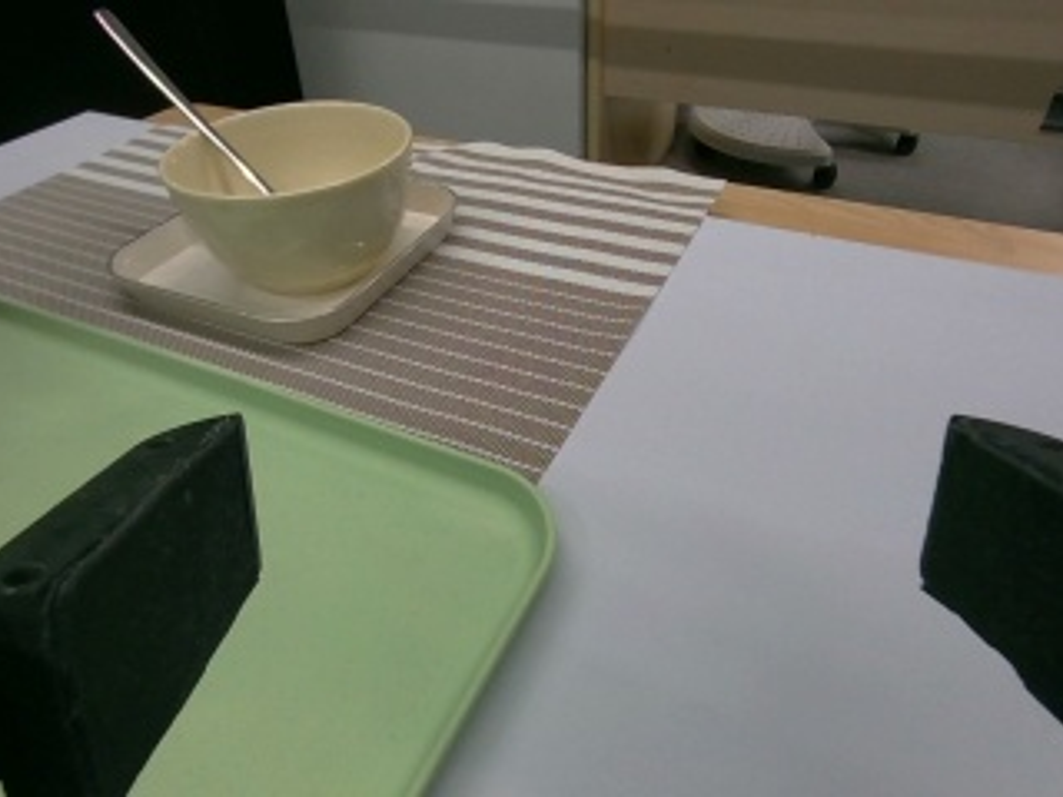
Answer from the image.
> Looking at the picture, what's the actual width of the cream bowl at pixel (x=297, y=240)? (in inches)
Around 4.0 inches, I'd say.
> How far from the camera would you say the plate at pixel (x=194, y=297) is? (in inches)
13.7 inches.
